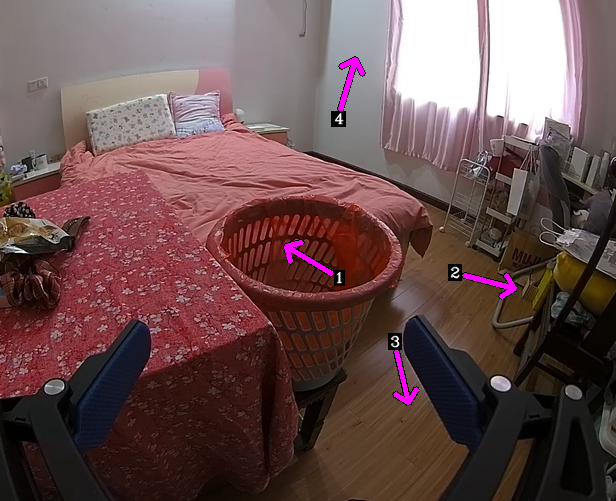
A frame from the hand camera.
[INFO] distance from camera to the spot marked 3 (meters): 0.91
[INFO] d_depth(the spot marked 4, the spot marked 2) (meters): 1.06
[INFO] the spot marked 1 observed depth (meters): 0.56
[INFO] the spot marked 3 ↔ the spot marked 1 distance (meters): 0.74
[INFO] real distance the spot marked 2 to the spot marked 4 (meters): 2.44
